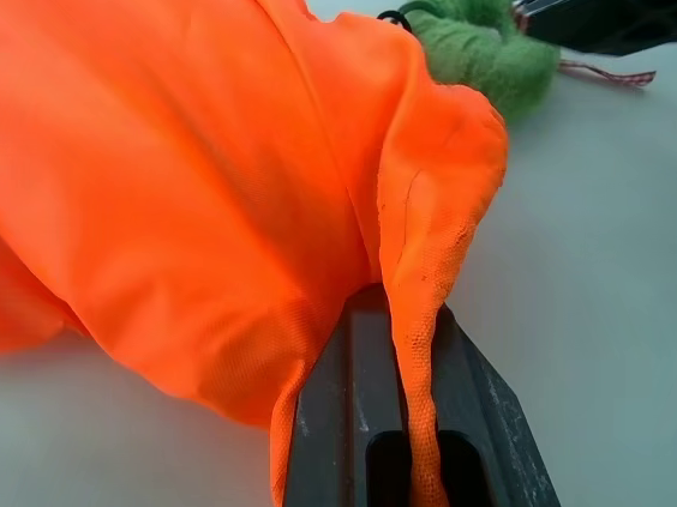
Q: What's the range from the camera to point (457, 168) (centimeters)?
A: The depth is 8.8 centimeters.
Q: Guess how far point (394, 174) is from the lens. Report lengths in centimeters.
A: Its depth is about 8.7 centimeters.
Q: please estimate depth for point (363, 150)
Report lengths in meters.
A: Approximately 0.096 meters.
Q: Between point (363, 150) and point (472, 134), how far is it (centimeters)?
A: approx 2.1 centimeters
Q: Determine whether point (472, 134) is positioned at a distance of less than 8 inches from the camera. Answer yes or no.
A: Yes.
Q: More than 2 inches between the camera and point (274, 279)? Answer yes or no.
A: Yes.
